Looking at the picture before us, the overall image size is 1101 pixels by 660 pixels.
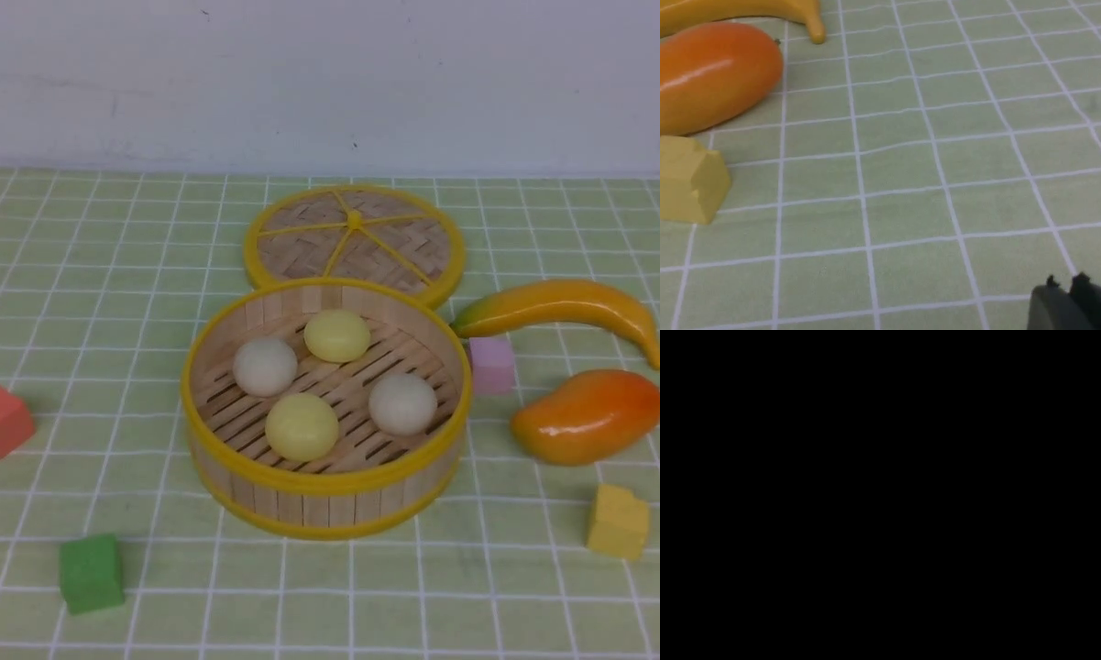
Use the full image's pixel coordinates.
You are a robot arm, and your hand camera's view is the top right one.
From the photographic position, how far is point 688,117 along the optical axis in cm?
35.0

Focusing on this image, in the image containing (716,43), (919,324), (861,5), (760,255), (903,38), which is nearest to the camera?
(919,324)

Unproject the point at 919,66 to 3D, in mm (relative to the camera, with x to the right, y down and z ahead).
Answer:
(29, -73, 417)

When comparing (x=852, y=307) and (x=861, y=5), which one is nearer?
(x=852, y=307)

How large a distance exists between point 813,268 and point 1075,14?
31.5 centimetres

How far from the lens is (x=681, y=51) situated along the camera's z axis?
347 millimetres

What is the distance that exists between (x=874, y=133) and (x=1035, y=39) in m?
0.162

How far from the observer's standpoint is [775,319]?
25.5 centimetres

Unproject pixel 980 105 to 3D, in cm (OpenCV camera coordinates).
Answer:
(6.6, -4.0, 37.6)

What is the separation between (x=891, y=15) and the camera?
482 mm

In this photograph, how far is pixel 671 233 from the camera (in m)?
0.301

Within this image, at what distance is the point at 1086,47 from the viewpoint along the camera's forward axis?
42.1 cm

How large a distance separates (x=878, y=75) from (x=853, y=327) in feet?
0.706

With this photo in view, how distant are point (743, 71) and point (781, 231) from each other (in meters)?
0.118

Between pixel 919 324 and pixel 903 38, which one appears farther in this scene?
pixel 903 38

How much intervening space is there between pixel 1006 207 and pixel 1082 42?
188 mm

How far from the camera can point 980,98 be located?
1.249 feet

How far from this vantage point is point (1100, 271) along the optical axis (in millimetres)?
268

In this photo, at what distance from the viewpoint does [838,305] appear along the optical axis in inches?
10.25

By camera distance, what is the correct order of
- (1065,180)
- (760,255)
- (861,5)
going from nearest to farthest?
1. (760,255)
2. (1065,180)
3. (861,5)

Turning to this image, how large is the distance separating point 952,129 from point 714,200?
0.155 m

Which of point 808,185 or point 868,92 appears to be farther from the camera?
point 868,92

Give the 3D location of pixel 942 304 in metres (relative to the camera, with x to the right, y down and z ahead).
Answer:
(0.029, 0.066, 0.258)
